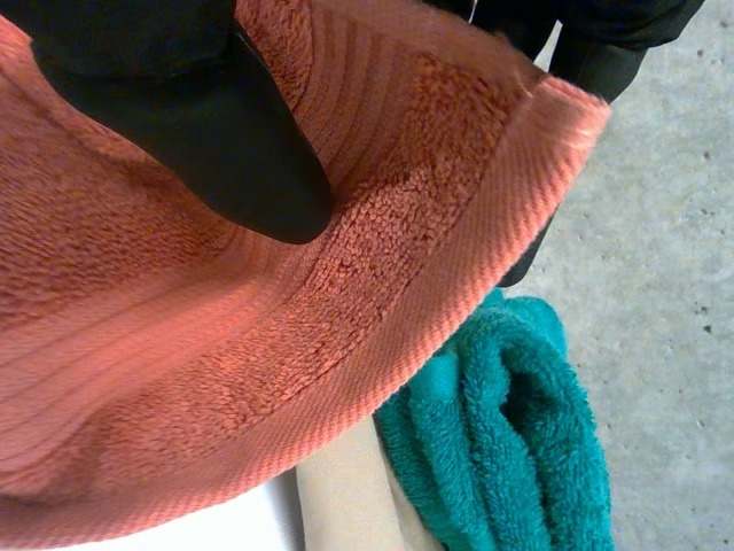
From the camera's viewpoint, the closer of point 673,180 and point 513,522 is point 513,522.
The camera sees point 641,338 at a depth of 0.536 metres.
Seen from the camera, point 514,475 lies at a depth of 0.165 metres.
